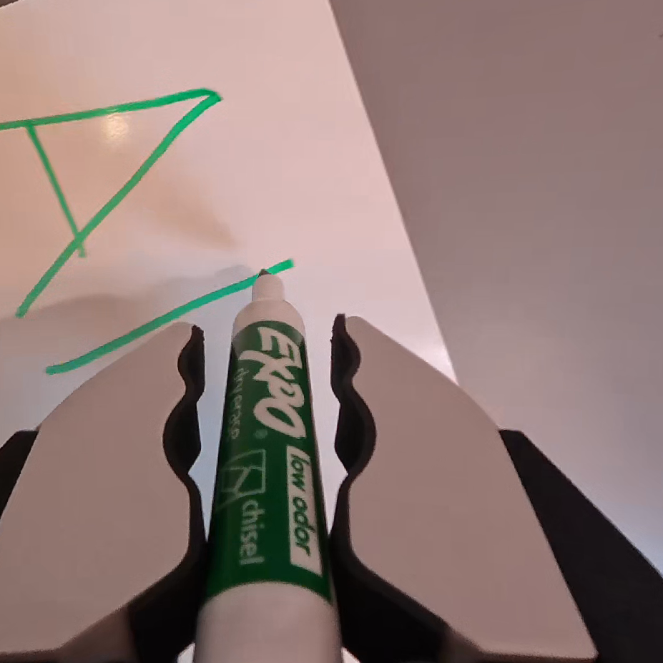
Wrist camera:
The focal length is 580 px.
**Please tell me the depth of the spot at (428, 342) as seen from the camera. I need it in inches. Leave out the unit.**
7.1

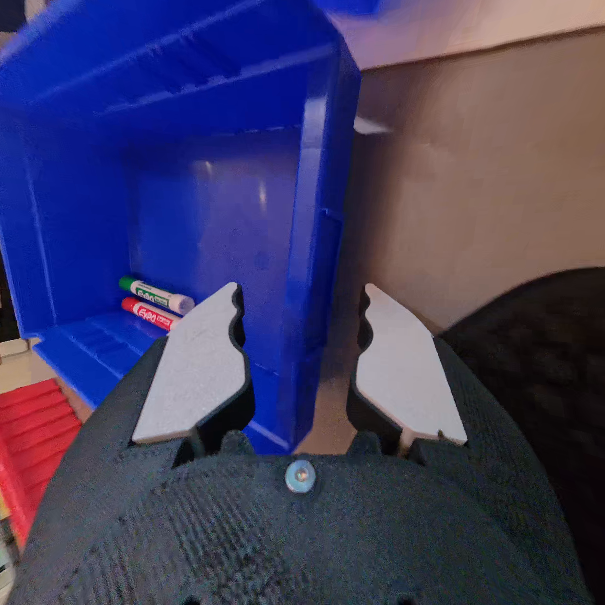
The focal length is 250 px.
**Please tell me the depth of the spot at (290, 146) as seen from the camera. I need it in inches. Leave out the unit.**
6.7

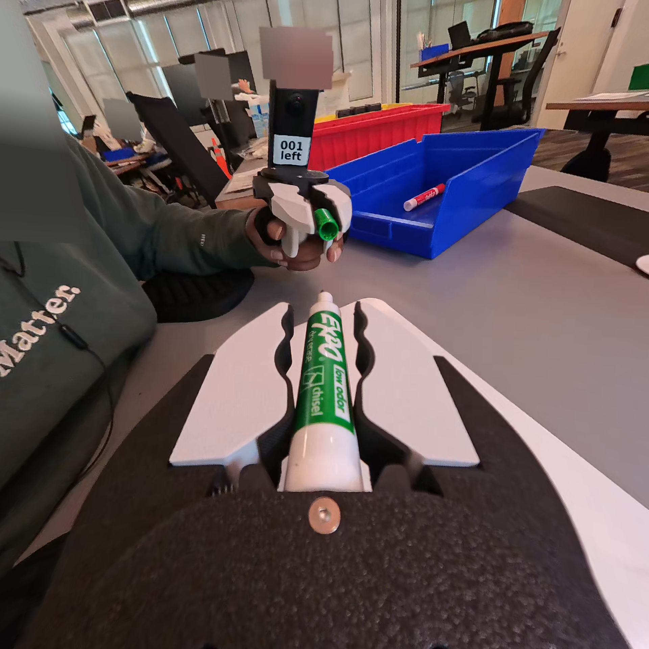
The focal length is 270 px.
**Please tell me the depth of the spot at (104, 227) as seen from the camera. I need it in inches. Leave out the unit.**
13.5

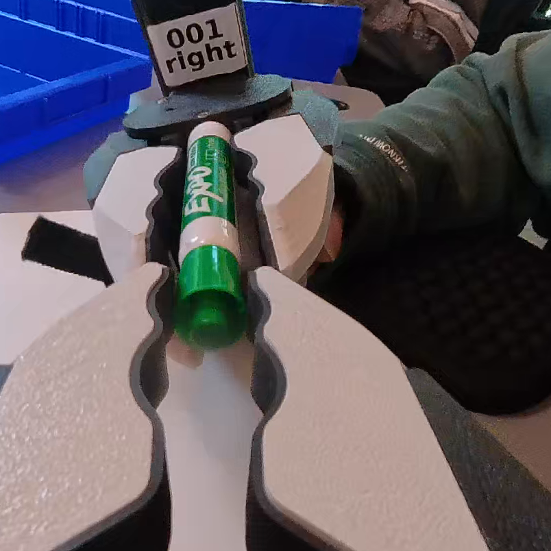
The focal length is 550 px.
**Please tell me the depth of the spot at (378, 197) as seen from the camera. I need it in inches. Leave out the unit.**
13.3

